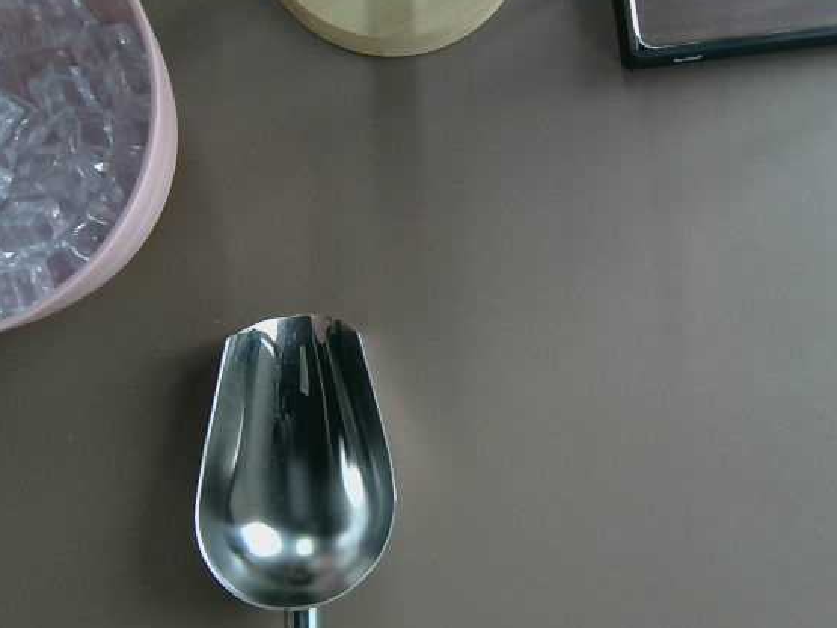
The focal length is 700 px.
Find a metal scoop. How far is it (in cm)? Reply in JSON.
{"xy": [297, 491], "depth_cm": 35.5}
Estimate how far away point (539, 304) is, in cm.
38.9
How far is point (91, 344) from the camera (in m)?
0.380
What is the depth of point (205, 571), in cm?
37.9
